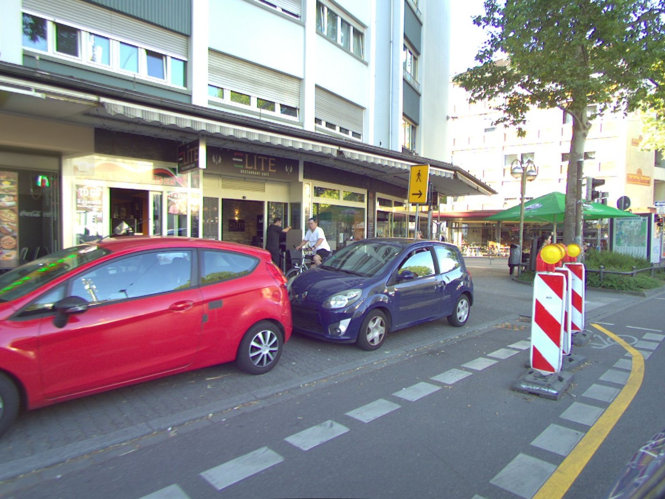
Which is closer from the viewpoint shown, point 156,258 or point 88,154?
point 156,258

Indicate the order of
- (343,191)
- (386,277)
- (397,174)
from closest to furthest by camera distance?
(386,277) < (343,191) < (397,174)

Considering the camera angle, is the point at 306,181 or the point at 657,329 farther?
the point at 306,181

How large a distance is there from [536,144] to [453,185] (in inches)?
713

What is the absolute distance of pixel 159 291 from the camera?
3712 mm

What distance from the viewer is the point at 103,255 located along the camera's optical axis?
3507 mm

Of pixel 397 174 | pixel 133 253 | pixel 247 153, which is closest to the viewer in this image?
pixel 133 253

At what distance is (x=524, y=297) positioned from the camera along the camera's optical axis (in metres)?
10.5

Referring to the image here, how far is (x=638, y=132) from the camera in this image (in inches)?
1221

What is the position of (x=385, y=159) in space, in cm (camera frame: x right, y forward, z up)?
(144, 1134, 238)

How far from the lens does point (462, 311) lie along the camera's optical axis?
7.26 meters

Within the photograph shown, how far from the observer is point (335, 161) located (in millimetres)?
12639

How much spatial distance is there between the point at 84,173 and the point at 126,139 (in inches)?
43.6

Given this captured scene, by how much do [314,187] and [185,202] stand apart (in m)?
4.54

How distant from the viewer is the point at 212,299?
4132 mm

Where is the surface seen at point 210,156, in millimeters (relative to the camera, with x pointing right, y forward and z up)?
(-3031, 10093, 2200)

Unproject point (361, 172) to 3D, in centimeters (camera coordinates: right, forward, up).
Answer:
(103, 1458, 262)

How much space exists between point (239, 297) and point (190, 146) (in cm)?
566

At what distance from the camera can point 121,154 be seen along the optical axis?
28.5ft

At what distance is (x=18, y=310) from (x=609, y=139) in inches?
1451

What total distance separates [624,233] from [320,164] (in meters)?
13.2

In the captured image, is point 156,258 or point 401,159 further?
point 401,159

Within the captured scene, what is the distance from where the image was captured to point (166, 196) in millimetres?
9411
